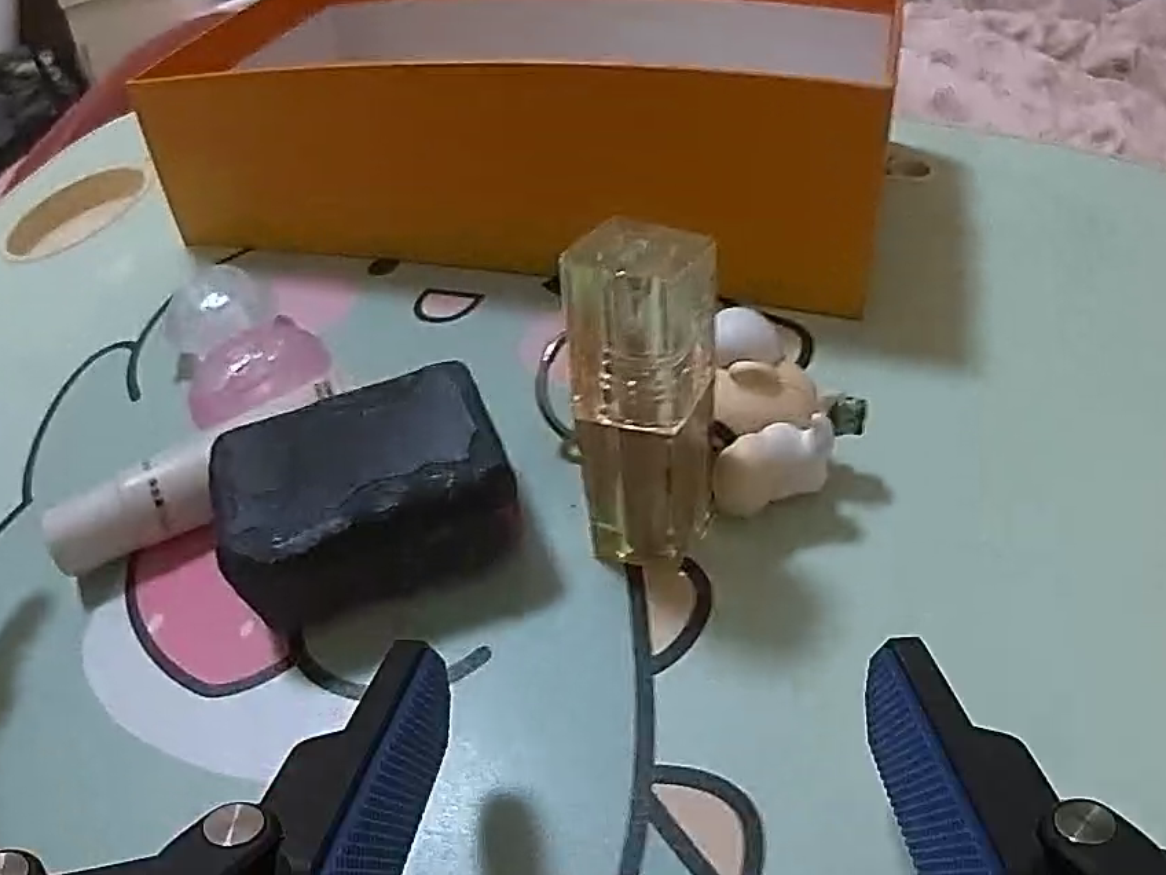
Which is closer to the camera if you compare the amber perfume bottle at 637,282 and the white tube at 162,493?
It looks like the amber perfume bottle is nearer.

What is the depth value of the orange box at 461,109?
Roughly 205 millimeters.

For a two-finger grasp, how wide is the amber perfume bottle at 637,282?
Probably around 24 millimeters.

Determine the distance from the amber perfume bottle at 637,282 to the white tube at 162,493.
That's roughly 121 millimeters.

